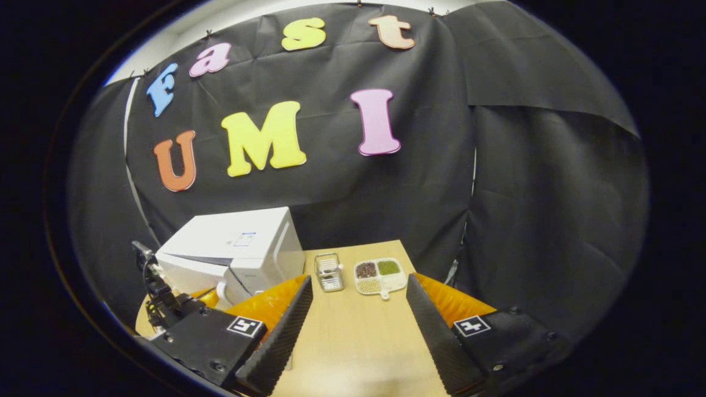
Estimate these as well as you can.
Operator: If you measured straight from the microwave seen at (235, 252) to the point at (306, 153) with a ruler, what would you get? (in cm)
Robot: Approximately 52.0 cm.
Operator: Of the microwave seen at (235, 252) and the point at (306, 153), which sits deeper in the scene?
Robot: The point at (306, 153) is the farther one.
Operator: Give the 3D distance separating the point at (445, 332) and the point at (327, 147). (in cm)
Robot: It comes to 76.2 cm.
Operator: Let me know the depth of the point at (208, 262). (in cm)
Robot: I'd say 34.8 cm.
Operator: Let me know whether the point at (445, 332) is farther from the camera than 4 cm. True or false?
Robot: true
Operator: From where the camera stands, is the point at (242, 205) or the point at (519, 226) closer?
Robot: The point at (519, 226), by the look of it.
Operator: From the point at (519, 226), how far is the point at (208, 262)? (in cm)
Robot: 104.5 cm
